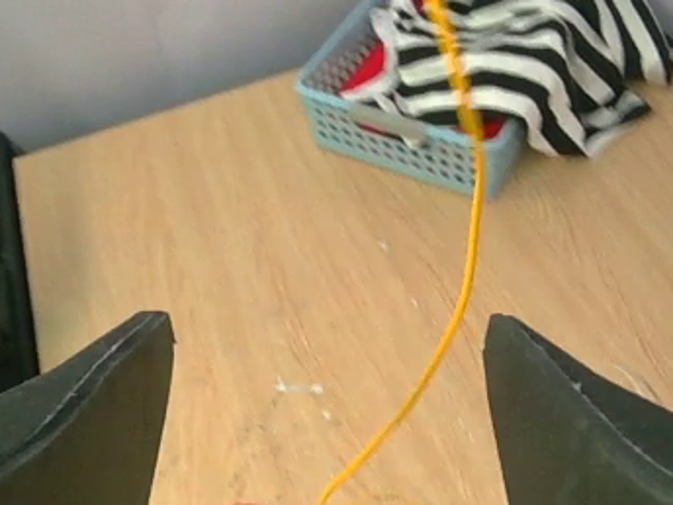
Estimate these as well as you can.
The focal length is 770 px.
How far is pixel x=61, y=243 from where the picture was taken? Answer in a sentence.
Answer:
From the lens, pixel x=61, y=243 is about 0.753m away.
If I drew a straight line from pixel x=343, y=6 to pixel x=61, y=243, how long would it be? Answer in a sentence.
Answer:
A straight line from pixel x=343, y=6 to pixel x=61, y=243 would be 0.430m long.
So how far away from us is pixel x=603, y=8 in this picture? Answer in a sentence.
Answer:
The image puts pixel x=603, y=8 at a depth of 0.730m.
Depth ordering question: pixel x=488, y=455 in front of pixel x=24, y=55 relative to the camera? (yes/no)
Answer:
yes
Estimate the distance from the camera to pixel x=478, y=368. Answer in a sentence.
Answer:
The estimated depth of pixel x=478, y=368 from the camera is 0.601m.
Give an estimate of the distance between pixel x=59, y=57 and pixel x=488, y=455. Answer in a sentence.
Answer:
The direct distance between pixel x=59, y=57 and pixel x=488, y=455 works out to 0.615m.
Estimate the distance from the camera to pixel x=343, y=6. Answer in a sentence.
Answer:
The distance from the camera to pixel x=343, y=6 is 0.916m.
